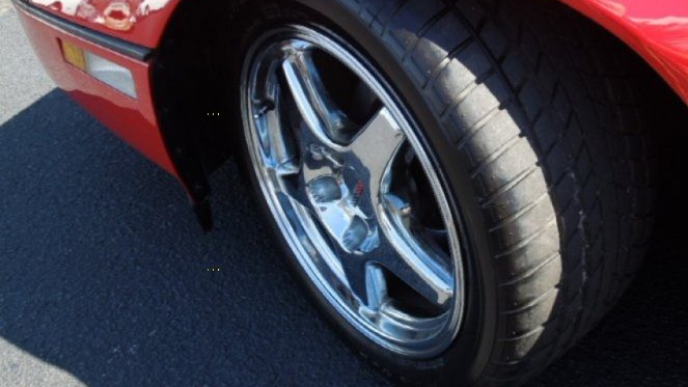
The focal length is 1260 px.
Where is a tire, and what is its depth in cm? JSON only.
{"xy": [483, 146], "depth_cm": 142.3}
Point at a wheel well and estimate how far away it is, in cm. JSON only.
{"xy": [215, 125], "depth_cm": 188.7}
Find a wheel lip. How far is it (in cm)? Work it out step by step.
Position in the image: (420, 154)
Edges: (283, 26), (433, 356)
Span in the image = √((433 − 283)² + (356 − 26)²) = 362 px
True span ≈ 46.2 cm
Depth = focal length × true span / span in the image = 1260 × 46.2 / 362 = 160.8 cm
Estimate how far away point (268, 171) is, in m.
1.865
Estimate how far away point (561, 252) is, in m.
1.492
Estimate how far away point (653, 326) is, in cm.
184.8
